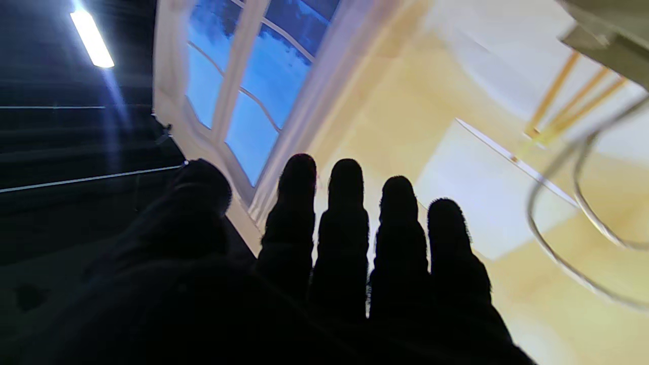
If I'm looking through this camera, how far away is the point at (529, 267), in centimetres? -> 46.8cm.
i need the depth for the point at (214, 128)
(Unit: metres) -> 0.837m.
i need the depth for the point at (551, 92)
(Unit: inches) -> 16.8in.
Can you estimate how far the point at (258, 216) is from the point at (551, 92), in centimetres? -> 66.8cm.
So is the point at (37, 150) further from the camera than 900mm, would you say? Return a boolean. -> True
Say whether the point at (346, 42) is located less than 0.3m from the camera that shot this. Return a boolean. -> False
